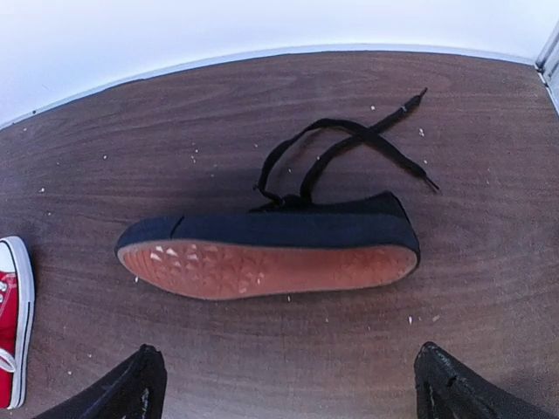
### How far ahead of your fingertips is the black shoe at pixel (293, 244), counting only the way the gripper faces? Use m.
Approx. 0.099 m

